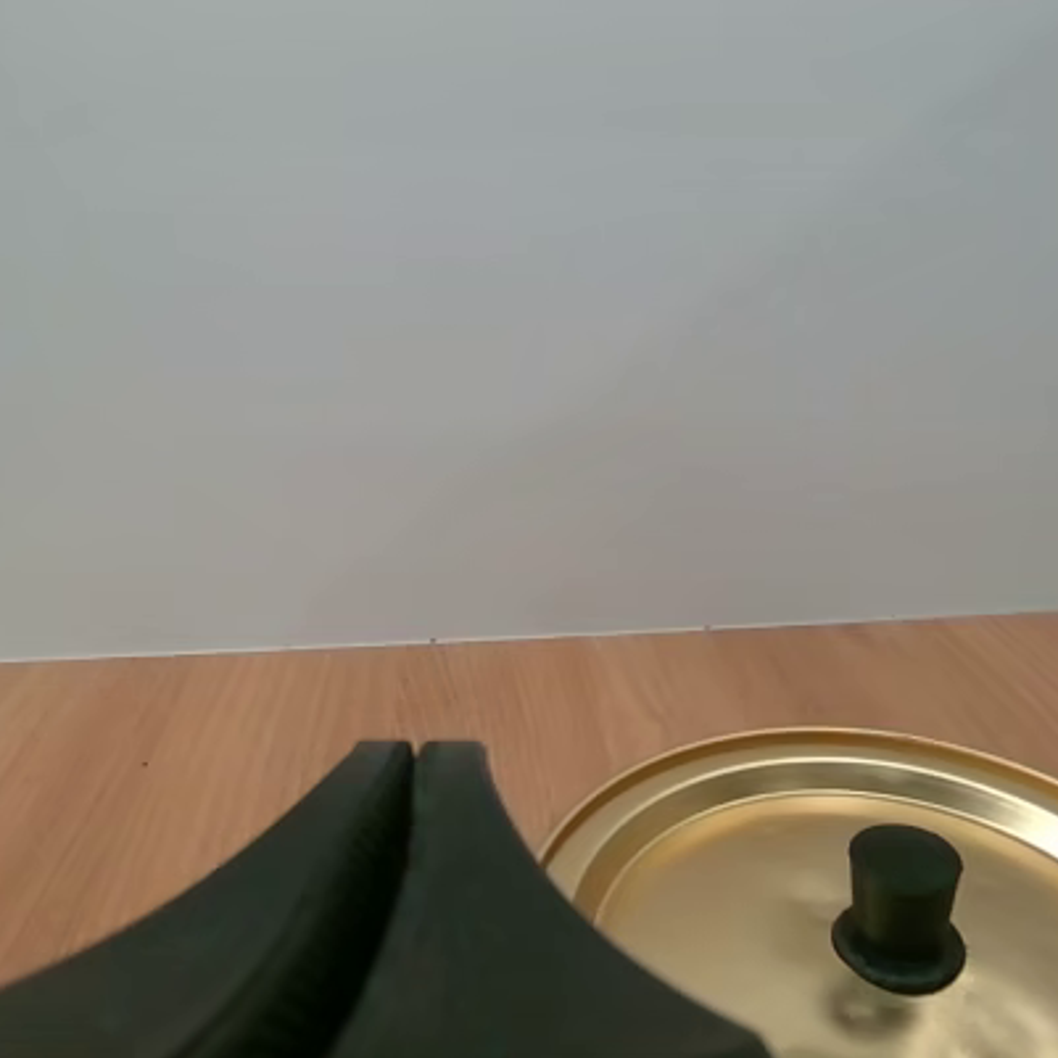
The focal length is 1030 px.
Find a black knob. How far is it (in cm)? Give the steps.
Position in the image: (895, 937)
Endpoints: (899, 827), (899, 993)
Span in pixels = 993 − 827 = 166 px
True span ≈ 3.3 cm
Depth = focal length × true span / span in pixels = 1030 × 3.3 / 166 = 20.5 cm
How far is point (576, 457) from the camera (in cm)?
47.8
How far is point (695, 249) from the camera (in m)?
0.442
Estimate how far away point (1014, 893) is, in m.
0.246
